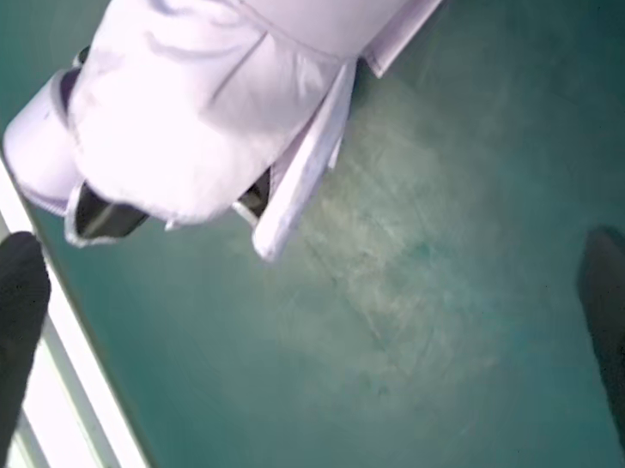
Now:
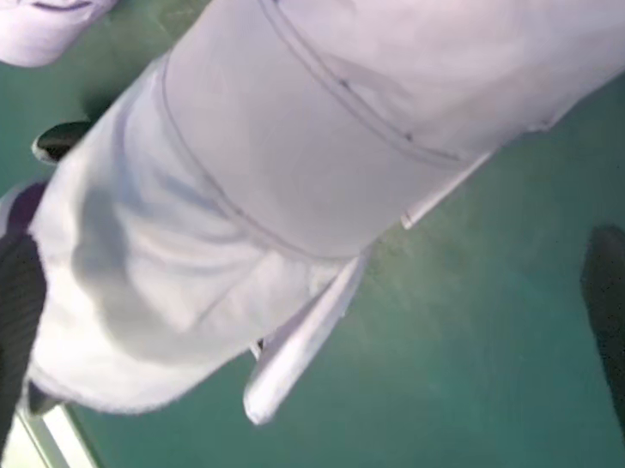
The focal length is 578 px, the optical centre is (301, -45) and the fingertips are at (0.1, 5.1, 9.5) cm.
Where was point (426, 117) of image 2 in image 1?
out of view
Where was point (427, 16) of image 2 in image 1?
out of view
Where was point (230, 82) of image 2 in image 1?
out of view
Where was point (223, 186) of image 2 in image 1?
out of view
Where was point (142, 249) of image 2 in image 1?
[168, 48]
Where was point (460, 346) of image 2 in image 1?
[444, 218]
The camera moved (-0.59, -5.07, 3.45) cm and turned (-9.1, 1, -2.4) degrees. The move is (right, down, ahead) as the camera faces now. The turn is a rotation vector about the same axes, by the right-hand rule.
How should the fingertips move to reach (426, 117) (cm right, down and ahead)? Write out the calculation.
Same point in image 1: out of view, so can't triangulate
Depth by eye: about 9.0 cm
Right of the camera: about 1.9 cm
Down from the camera: about 2.3 cm
Offset = (right, down, depth) - fingertips = (1.9, 2.3, 9.0) - (0.1, 5.1, 9.5) = (1.8, -2.8, -0.5) cm
Is that point where the fingertips would close? no
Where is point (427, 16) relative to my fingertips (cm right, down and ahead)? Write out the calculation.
Same point in image 1: out of view, so can't triangulate
Depth by eye: about 8.4 cm
Right of the camera = (x - centre x) * depth / focal length = (427 - 301) * 8.4 / 578 = 1.8 cm
Down from the camera = (y - centre y) * depth / focal length = (16 - (-45)) * 8.4 / 578 = 0.9 cm
Offset = (right, down, depth) - fingertips = (1.8, 0.9, 8.4) - (0.1, 5.1, 9.5) = (1.7, -4.2, -1.1) cm
Is that point where the fingertips would close? no
